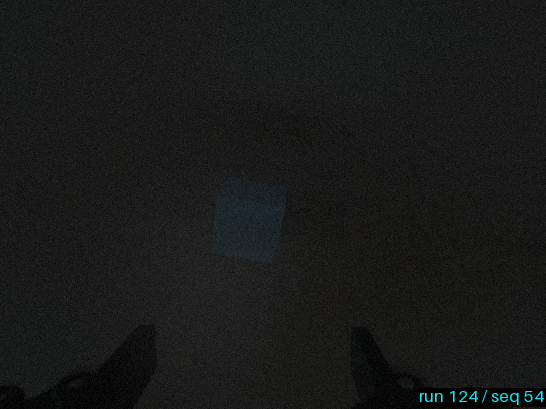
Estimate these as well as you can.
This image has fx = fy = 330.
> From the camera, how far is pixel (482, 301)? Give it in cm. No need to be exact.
40
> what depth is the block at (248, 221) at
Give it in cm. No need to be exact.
31
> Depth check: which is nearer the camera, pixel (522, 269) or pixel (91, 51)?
pixel (91, 51)
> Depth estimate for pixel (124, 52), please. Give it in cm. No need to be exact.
31
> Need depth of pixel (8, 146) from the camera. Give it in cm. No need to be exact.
35
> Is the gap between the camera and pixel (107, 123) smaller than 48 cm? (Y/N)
Y
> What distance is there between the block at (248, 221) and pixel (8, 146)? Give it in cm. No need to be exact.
28
